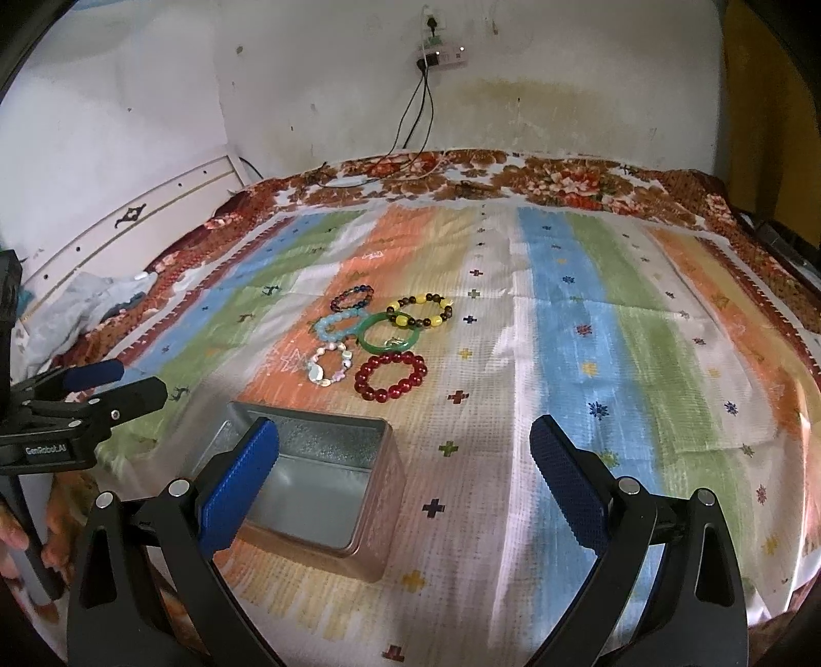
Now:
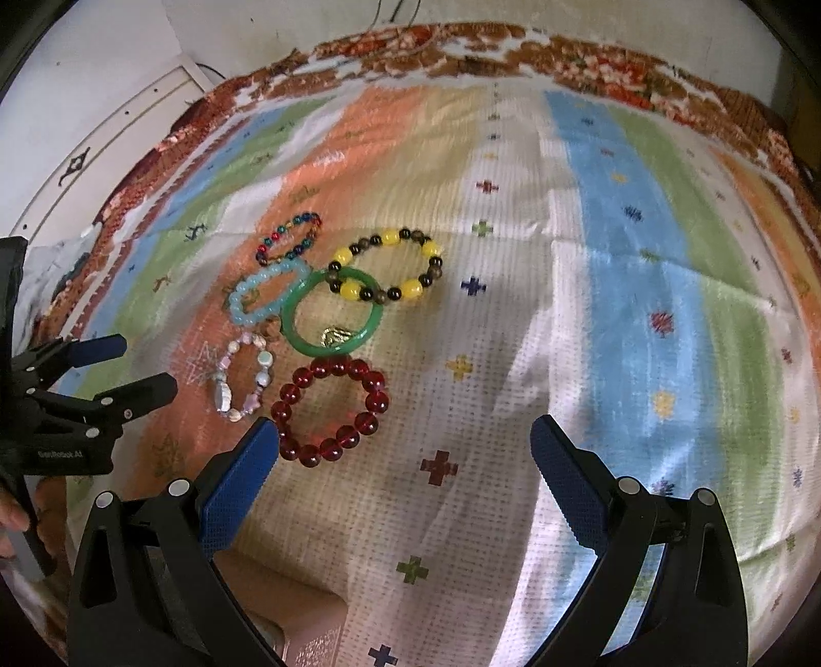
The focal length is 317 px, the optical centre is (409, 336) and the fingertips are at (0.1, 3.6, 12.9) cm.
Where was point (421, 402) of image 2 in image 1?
[444, 370]
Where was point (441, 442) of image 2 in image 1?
[457, 386]
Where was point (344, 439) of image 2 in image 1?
[402, 386]
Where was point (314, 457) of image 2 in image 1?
[385, 395]
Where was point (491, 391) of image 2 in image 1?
[483, 362]
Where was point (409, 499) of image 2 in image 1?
[443, 412]
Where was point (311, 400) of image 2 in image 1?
[380, 372]
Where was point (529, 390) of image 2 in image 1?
[503, 359]
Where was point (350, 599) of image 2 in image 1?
[410, 471]
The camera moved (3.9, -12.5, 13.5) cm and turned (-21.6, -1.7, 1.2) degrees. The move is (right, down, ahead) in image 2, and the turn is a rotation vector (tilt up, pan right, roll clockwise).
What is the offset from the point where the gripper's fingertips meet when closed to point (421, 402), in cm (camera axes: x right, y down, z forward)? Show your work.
Match in image 1: (444, 370)
Lens distortion: small
Without the rotation = (444, 370) rotated by (21.6, 1.7, -1.2) degrees = (454, 247)
Shift in y = 247 - 402 = -155 px
Pixels from centre = 247 - 336 = -89 px
Depth = (focal length * move down - pixels from centre * move ahead) / shift = (317 * (-12.5) - (-89) * 13.5) / (-155) = (-3962.5 - (-1201.5)) / (-155) = -2761 / (-155) = 17.8 cm
Right of the camera = (x - centre x) * depth / focal length = (421 - 409) * 17.8 / 317 = 0.7 cm
Down from the camera = (y - centre y) * depth / focal length = (402 - 336) * 17.8 / 317 = 3.7 cm
From the fingertips = (right, down, depth) - fingertips = (0.7, 3.7, 17.8) - (0.1, 3.6, 12.9) = (0.6, 0.1, 4.9) cm
Between the fingers? no
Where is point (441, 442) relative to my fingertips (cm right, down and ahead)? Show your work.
Match in image 1: (457, 386)
Lens distortion: small
Without the rotation = (457, 386) rotated by (21.6, 1.7, -1.2) degrees = (467, 264)
Shift in y = 264 - 442 = -178 px
Pixels from centre = 264 - 336 = -72 px
Depth = (focal length * move down - pixels from centre * move ahead) / shift = (317 * (-12.5) - (-72) * 13.5) / (-178) = (-3962.5 - (-972)) / (-178) = -2990.5 / (-178) = 16.8 cm
Right of the camera: about 1.7 cm
Down from the camera: about 5.9 cm
From the fingertips = (right, down, depth) - fingertips = (1.7, 5.9, 16.8) - (0.1, 3.6, 12.9) = (1.6, 2.3, 3.9) cm
Between the fingers? no
